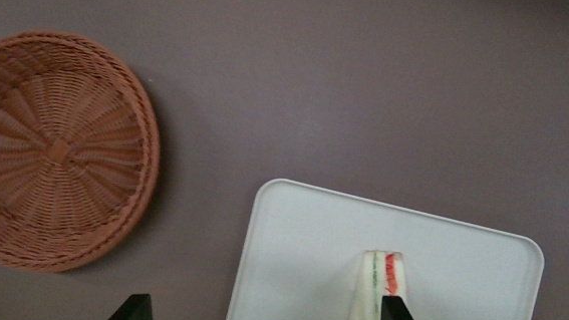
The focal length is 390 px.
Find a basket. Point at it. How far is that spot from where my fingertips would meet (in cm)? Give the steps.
Where the fingertips would meet: pixel (269, 300), depth ≈ 16.3 cm
Basket: pixel (67, 140), depth ≈ 51.2 cm
Forward = object depth - fingertip depth = 51.2 - 16.3 = 34.9 cm
Right of the fingertips ≈ -29.3 cm
Down from the fingertips ≈ -9.9 cm
Straight-line distance = √(forward² + right² + down²) = √(34.9² + (-29.3)² + (-9.9)²) = 46.6 cm
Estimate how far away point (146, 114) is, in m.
0.462
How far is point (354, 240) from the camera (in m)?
0.509
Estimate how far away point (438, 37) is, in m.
0.513
